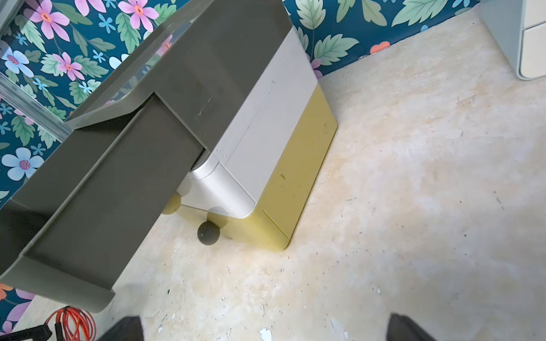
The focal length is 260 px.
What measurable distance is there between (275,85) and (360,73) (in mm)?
227

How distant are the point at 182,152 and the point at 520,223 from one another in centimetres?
26.5

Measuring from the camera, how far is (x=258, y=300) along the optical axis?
10.94 inches

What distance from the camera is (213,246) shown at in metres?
0.366

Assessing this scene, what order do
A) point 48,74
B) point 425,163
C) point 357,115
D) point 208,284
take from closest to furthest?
1. point 425,163
2. point 208,284
3. point 357,115
4. point 48,74

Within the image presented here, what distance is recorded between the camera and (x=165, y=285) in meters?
0.367

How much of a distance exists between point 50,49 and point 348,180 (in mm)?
710

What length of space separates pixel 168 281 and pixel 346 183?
282 millimetres

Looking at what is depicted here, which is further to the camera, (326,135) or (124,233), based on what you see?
(326,135)

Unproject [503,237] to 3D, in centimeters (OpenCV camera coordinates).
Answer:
(17.6, 4.9, 20.9)

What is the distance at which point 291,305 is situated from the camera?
25.7 cm

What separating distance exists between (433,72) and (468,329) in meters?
0.293

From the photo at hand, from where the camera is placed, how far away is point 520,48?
0.266 m

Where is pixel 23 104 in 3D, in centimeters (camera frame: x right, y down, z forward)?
(-68.3, -16.9, 67.8)

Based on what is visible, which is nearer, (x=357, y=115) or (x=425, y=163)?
(x=425, y=163)

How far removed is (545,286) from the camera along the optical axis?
7.09 inches

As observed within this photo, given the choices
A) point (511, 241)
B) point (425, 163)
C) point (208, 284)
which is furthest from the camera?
point (208, 284)

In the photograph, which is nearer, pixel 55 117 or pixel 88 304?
pixel 88 304

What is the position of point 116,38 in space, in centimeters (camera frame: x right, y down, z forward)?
(-33.1, -25.8, 53.9)

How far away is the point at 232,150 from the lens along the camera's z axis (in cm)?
23.3

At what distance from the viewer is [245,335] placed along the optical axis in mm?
260

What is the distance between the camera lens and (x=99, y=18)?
1.693ft

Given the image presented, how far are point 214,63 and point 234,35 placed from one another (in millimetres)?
36
